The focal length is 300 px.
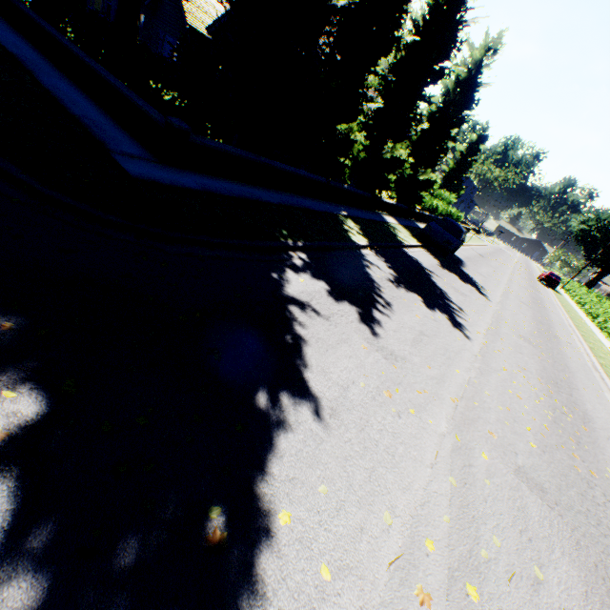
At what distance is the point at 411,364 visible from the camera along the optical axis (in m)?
5.25

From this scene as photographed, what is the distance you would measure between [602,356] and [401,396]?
55.5ft

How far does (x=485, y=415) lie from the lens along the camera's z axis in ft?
16.7

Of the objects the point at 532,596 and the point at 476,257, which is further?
the point at 476,257

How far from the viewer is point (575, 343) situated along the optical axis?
1487 cm

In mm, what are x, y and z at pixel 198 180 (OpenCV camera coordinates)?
(-2506, -2933, 7191)

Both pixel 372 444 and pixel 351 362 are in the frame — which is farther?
pixel 351 362

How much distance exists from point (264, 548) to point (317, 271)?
5120mm

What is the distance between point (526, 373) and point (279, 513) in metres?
8.03

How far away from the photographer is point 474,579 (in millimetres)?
2682

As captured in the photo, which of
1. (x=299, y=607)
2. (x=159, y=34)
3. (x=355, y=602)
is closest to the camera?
(x=299, y=607)

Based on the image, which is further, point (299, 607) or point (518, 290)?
point (518, 290)

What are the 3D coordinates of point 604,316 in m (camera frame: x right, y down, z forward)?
(24.43, 0.97, 24.86)

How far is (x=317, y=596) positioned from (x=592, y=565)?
372 cm

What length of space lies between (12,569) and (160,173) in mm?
6519

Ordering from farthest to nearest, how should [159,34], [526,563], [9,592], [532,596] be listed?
[159,34] → [526,563] → [532,596] → [9,592]

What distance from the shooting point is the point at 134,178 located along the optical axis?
5602 mm

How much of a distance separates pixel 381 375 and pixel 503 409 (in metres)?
2.83

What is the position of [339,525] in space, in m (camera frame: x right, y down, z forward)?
(0.28, 1.80, 2.49)

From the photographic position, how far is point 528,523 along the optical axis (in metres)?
3.56

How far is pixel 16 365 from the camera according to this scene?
2.28 meters

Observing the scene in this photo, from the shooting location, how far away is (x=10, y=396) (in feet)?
6.90

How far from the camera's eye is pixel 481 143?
55.6 m
